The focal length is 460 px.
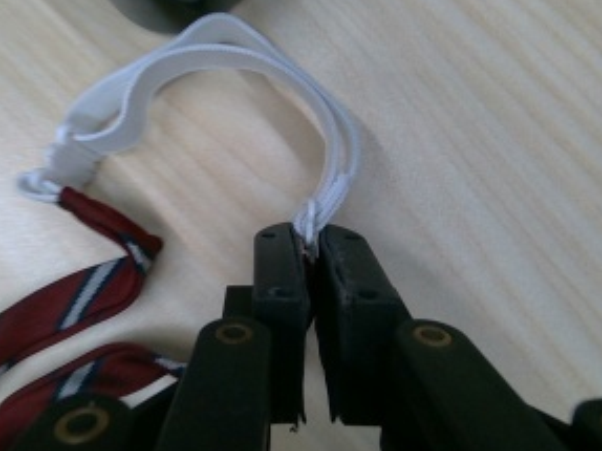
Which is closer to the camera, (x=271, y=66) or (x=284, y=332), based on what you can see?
(x=284, y=332)

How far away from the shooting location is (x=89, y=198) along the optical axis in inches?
4.45

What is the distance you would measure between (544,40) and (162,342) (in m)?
0.13

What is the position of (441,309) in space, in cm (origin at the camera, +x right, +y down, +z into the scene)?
(3.8, 2.3, 12.7)

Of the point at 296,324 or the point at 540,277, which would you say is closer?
the point at 296,324

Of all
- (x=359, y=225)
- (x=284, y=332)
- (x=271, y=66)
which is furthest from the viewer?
(x=359, y=225)

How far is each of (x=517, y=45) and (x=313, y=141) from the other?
0.206 ft

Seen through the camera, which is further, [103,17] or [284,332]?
[103,17]

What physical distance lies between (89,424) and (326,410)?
0.263 ft

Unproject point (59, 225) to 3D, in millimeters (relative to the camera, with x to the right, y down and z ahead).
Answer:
(-63, 0, 114)

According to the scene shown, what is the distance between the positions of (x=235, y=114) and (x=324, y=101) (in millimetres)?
25

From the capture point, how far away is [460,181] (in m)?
0.13

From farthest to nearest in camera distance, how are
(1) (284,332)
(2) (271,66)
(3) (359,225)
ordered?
1. (3) (359,225)
2. (2) (271,66)
3. (1) (284,332)

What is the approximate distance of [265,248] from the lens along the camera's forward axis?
89mm

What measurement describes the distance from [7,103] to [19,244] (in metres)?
0.04

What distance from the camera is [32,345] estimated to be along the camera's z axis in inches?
4.36

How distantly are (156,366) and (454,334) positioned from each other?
6.0cm

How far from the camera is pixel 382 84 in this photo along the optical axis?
126mm

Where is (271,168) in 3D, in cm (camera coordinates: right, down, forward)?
(-0.8, -1.5, 12.1)

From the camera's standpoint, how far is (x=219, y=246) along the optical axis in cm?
11.9

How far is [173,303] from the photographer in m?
0.12

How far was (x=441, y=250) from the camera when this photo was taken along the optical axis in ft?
0.42

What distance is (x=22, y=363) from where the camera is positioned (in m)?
0.11
